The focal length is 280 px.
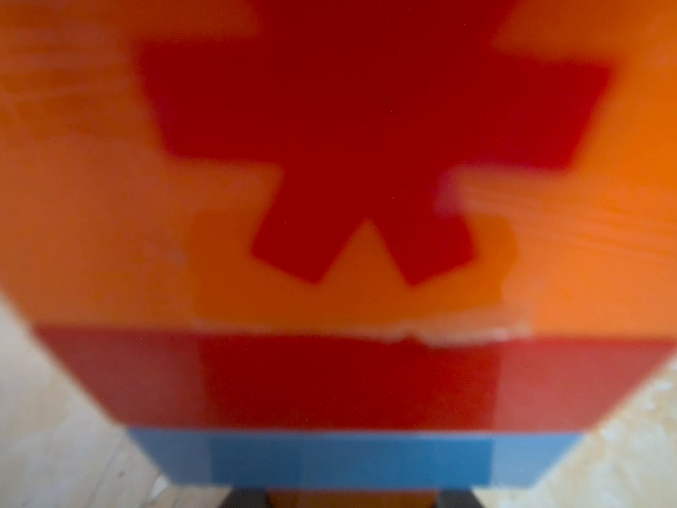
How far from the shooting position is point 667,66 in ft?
0.10

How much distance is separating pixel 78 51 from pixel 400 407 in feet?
0.22

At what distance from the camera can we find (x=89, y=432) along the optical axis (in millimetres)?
116

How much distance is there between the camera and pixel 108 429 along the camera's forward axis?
116 mm

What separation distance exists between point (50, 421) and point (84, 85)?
0.479 ft

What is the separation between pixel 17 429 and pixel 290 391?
0.460 feet

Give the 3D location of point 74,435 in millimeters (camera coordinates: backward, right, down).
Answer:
(-115, -102, 66)

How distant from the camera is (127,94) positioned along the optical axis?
34 mm

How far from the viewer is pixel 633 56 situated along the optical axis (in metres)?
0.03

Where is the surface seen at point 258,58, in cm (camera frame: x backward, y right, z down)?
(-3.4, -0.9, -2.2)

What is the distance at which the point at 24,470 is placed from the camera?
0.352ft

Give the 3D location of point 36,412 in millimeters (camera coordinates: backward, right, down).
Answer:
(-123, -124, 61)

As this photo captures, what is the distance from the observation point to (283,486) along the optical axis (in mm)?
64

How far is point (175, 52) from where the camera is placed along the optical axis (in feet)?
0.11

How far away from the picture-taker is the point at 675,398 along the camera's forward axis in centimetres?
11.0

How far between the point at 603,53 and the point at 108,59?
2.24 inches
